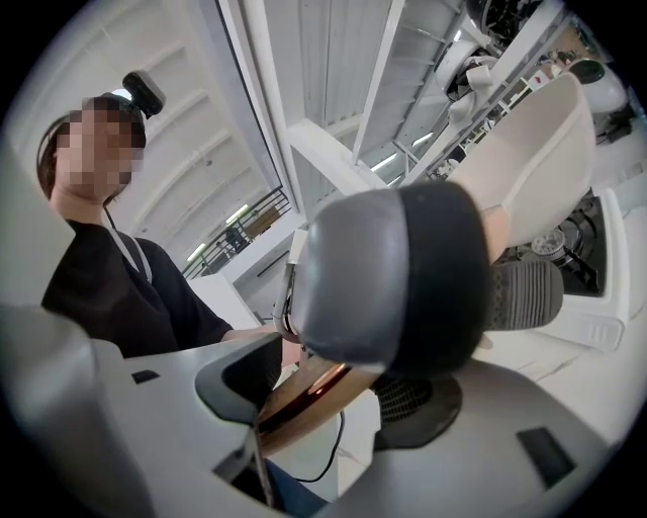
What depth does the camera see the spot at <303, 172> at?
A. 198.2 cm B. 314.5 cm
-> A. 198.2 cm
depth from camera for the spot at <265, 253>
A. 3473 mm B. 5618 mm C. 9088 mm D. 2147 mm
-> A. 3473 mm
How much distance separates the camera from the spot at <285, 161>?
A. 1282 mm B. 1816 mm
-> B. 1816 mm
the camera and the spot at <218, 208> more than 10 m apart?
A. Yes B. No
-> B. No
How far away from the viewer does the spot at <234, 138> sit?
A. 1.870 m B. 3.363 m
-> B. 3.363 m
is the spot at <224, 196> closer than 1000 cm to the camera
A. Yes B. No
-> A. Yes
